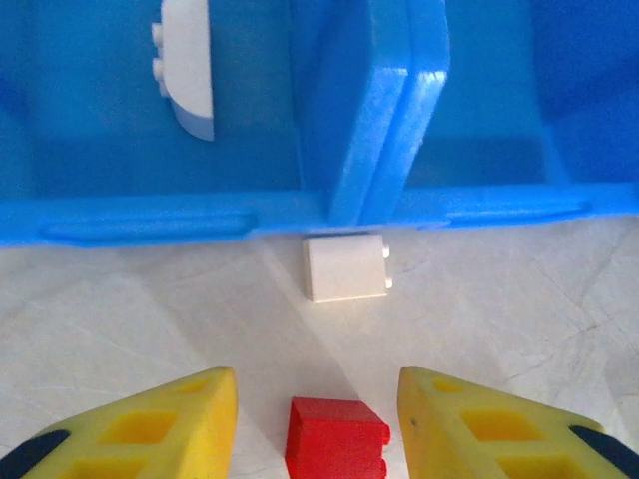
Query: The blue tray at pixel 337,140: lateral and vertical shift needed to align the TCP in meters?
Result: right by 0.008 / up by 0.045
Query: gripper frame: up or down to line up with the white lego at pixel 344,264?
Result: down
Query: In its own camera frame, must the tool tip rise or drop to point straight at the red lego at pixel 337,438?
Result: down
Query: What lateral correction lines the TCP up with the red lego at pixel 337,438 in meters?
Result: right by 0.010
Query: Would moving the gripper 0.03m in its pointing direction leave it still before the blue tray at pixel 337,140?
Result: Yes
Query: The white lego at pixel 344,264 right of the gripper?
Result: Yes
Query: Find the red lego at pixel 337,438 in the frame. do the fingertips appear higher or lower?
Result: Higher
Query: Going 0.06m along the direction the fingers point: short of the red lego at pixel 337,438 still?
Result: No
